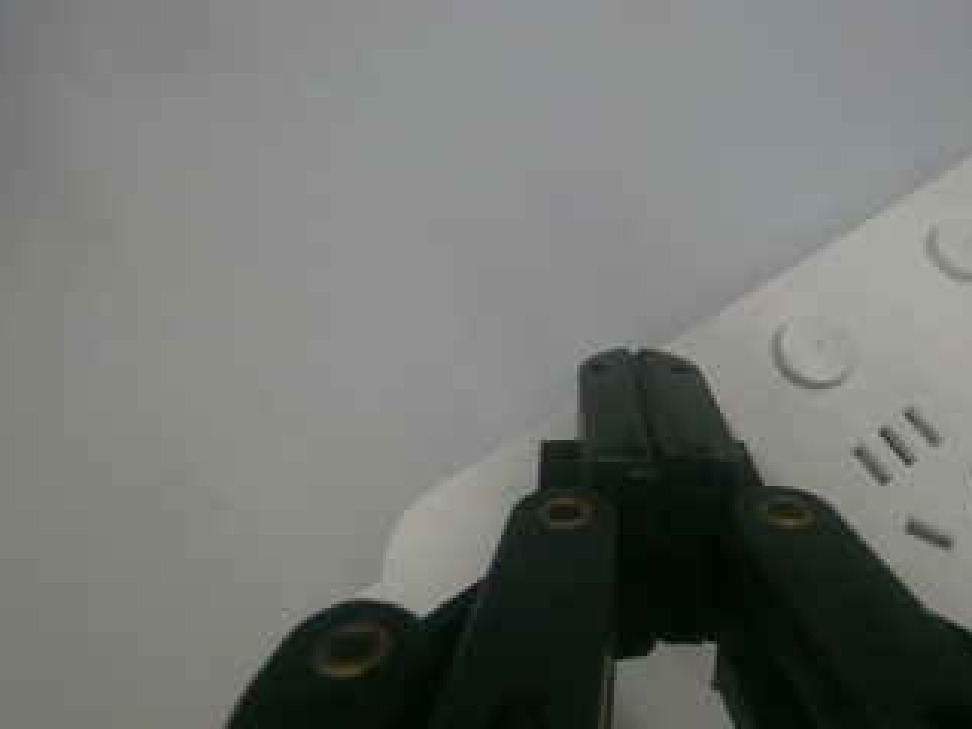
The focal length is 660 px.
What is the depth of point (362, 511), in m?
0.141
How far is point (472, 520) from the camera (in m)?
0.110
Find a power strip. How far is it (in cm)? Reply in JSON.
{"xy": [952, 372], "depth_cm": 12.2}
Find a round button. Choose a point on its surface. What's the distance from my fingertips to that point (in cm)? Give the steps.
Where the fingertips would meet: at (613, 402), depth ≈ 11.2 cm
Round button: at (815, 353), depth ≈ 12.2 cm
Forward = object depth - fingertip depth = 12.2 - 11.2 = 1.0 cm
Right of the fingertips ≈ 3.8 cm
Down from the fingertips ≈ -0.8 cm
Distance = sqrt(forward^2 + right^2 + down^2) = sqrt(1.0^2 + 3.8^2 + (-0.8)^2) = 4.0 cm
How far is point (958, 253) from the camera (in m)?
0.131
